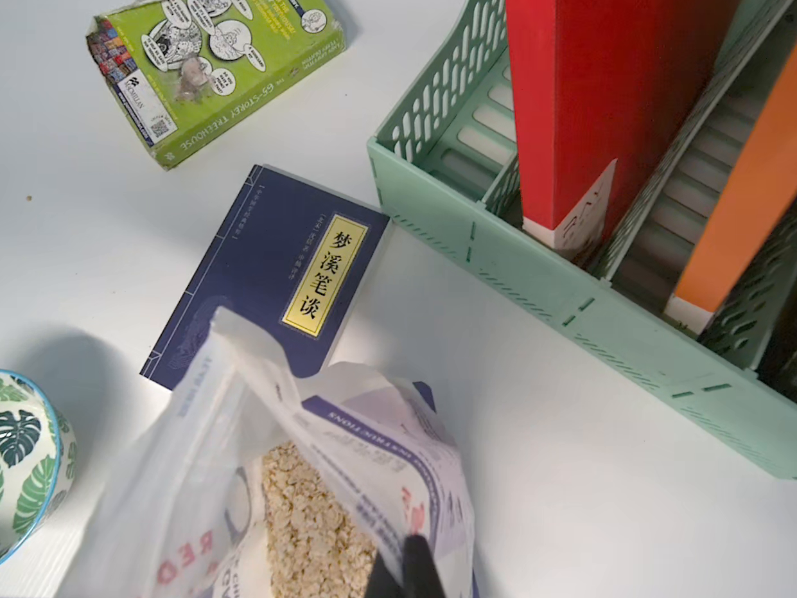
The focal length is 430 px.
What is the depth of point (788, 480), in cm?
27.3
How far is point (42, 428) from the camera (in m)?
0.322
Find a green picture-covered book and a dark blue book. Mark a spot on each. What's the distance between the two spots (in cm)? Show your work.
Green picture-covered book: at (200, 52), depth ≈ 38.3 cm
Dark blue book: at (290, 252), depth ≈ 35.4 cm
Difference in the image plane ≈ 19.0 cm
Depth difference = 38.3 - 35.4 = 2.9 cm
Distance = √(difference in the image plane² + depth difference²) = √(19.0² + 2.9²) = 19.2 cm
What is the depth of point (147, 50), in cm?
38.1
